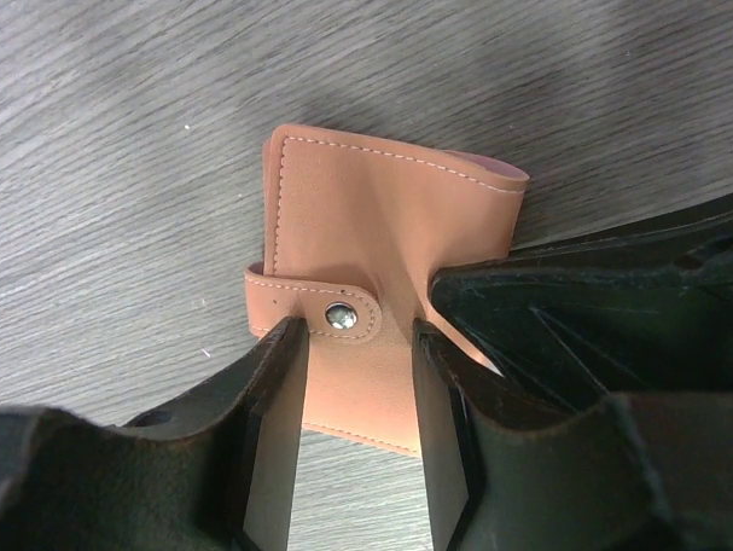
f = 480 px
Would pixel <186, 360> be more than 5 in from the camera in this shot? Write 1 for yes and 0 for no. 1
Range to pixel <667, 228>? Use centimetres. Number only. 9.1
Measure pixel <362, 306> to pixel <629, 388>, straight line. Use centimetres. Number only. 7.2
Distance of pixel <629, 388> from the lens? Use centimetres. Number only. 9.7
